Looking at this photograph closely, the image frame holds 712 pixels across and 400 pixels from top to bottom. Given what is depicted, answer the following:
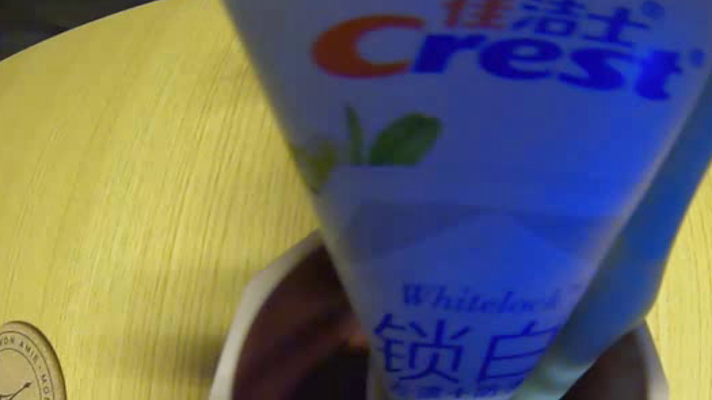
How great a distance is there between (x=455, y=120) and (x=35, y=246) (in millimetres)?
260

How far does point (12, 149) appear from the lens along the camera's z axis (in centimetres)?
25.2

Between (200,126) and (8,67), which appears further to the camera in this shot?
(8,67)

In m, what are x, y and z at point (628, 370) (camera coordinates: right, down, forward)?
(0.052, 0.032, 0.065)

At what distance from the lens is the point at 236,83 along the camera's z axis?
23.4 centimetres

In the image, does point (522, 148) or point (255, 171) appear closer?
point (522, 148)

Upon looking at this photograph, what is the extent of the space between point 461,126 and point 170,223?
18.9 cm

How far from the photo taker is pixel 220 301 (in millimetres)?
176

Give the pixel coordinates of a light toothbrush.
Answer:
(640, 235)

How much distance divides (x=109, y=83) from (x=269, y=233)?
18.5 cm

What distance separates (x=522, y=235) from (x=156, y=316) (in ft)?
0.592

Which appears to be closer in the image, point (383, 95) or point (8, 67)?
point (383, 95)

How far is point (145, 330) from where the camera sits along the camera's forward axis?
174mm

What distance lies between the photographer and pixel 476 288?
45mm

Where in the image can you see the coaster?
(18, 395)

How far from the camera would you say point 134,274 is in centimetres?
18.8

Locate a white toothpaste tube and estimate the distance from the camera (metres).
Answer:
(478, 153), 0.038 metres

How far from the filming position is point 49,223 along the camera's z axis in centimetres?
21.2

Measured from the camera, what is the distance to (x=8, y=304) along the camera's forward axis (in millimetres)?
193

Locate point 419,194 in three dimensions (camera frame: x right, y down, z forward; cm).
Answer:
(0.6, -0.1, 4.1)
